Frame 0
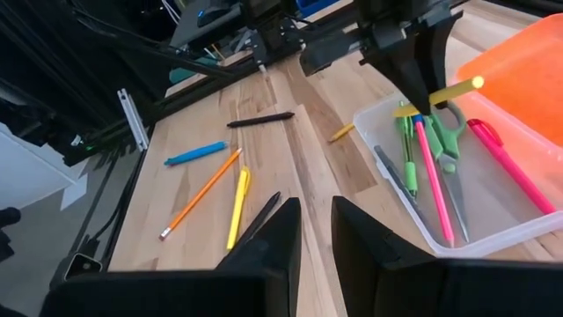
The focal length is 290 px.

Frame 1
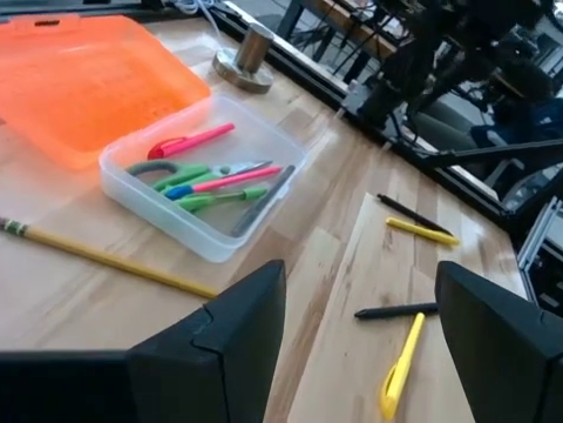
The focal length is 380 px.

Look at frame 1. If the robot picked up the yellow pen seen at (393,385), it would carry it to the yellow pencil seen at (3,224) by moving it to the left in the frame.
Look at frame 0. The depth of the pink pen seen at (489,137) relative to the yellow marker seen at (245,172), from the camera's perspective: closer.
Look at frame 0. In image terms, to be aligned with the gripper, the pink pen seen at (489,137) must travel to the left.
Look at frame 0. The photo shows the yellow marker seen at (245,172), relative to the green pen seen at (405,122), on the left.
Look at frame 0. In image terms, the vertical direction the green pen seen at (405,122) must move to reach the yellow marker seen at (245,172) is down.
